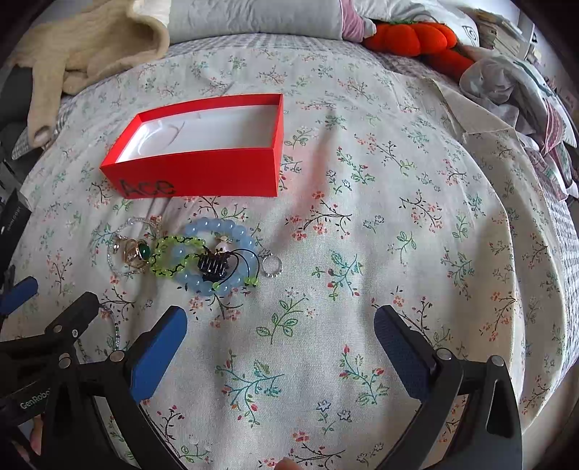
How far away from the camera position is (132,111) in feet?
1.006

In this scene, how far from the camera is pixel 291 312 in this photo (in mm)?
155

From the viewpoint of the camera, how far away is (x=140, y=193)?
0.200 m

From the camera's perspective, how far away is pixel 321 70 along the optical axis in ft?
1.093

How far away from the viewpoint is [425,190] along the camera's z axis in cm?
21.1

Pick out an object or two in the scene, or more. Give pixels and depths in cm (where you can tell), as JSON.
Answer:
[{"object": "open red box", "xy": [203, 174], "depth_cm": 17.5}, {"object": "beige garment", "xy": [91, 47]}, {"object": "bedspread", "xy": [398, 217], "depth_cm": 19.5}, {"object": "green bead bracelet", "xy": [174, 257]}, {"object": "orange plush", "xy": [416, 36]}, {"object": "pale blue bead bracelet", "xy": [217, 226]}]

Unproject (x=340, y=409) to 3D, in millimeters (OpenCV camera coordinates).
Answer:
(41, 117, 122)

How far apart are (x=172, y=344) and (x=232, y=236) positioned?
11.1 cm

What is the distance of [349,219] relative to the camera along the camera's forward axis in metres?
0.194

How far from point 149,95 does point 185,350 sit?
51.7cm

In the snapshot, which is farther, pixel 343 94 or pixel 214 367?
pixel 343 94

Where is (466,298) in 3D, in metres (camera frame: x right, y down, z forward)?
(0.178, 0.052, 0.157)

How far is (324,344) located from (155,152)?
239 mm

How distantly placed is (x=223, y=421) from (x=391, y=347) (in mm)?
118

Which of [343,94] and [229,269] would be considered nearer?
[229,269]

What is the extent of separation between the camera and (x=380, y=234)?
0.187 m

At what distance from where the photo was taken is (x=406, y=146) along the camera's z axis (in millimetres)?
244
